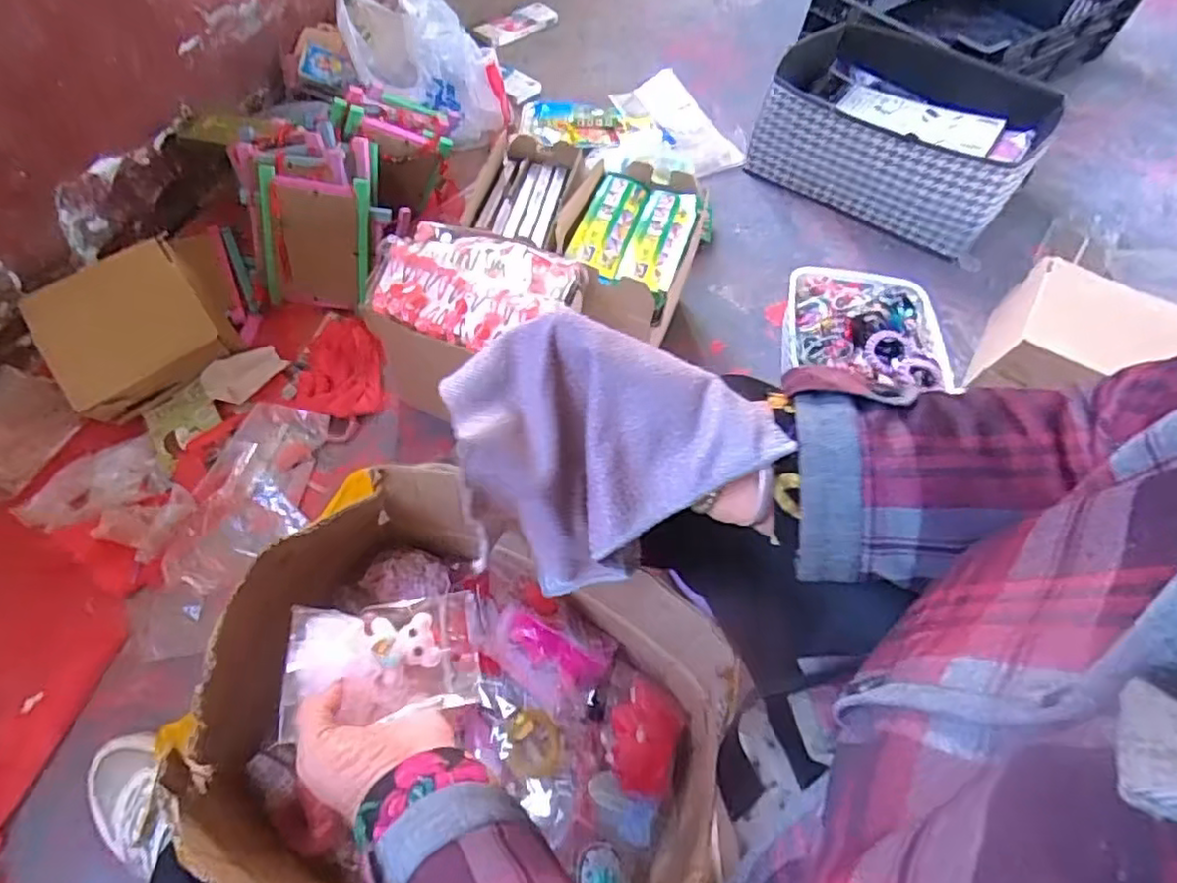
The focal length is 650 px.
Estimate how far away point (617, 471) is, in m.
0.336
